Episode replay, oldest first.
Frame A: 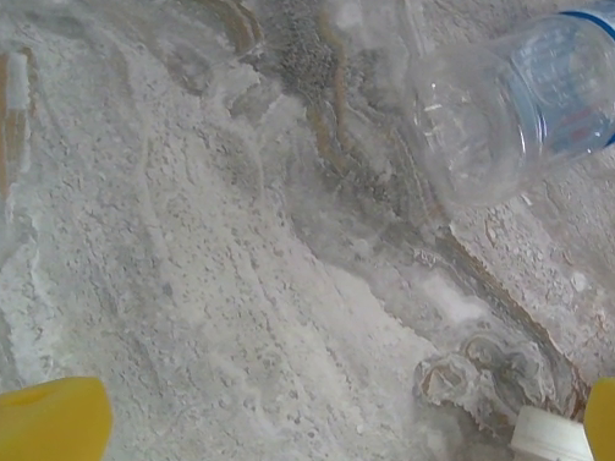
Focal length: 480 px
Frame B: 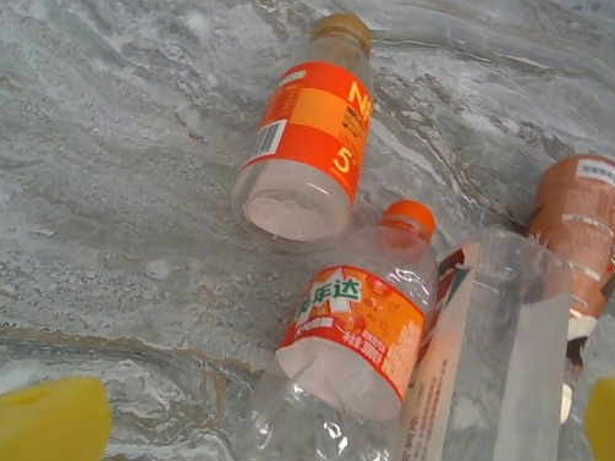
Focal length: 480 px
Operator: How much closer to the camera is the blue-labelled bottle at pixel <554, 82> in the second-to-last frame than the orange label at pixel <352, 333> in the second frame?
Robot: 2.6 centimetres
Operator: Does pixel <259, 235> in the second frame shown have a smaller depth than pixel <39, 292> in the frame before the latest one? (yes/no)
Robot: no
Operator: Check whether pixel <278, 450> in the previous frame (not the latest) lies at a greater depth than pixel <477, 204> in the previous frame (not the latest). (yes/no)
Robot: no
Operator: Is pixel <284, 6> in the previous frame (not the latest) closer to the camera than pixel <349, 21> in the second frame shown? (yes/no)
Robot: yes
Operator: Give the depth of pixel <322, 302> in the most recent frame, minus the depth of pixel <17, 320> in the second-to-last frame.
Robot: 4.9 centimetres
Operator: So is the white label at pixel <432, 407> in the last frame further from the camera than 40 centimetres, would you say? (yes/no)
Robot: no
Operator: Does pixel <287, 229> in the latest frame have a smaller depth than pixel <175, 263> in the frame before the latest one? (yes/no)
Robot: no
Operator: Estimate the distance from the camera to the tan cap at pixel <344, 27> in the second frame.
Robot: 29.5 centimetres
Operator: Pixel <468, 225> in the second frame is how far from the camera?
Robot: 31.5 centimetres
